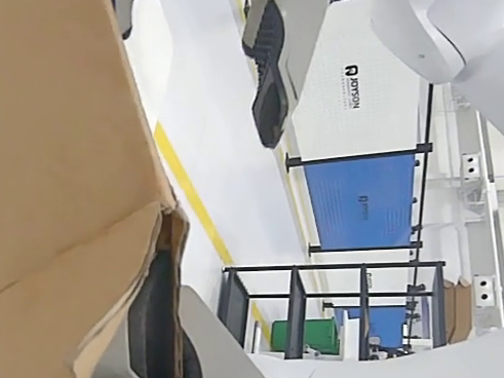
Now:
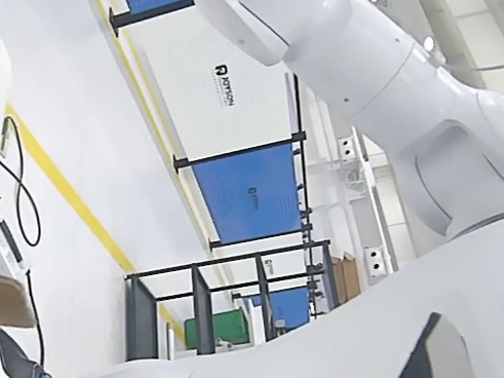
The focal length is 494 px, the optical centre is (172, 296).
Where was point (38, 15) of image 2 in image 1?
[179, 4]
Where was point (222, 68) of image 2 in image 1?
[352, 68]
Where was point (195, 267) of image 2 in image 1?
[295, 270]
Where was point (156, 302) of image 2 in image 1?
[249, 299]
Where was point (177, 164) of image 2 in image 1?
[289, 163]
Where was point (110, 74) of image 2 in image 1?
[238, 65]
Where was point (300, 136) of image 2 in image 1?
[425, 147]
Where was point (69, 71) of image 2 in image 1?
[197, 59]
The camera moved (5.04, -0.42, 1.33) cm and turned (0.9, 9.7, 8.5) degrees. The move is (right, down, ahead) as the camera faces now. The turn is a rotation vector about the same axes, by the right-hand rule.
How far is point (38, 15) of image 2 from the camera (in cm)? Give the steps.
Match in image 1: (179, 4)
Lens distortion: too large to triangulate
Estimated depth ~ 218.5 cm
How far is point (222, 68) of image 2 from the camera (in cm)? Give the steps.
Match in image 1: (352, 68)
Lens distortion: small
Corrected for the turn = (352, 68) rotated by (-0.9, -9.7, -8.5) degrees = (229, 69)
Parallax in x = 229 - 222 = 7 px, too small to triangulate
Estimated depth ~ 346.9 cm
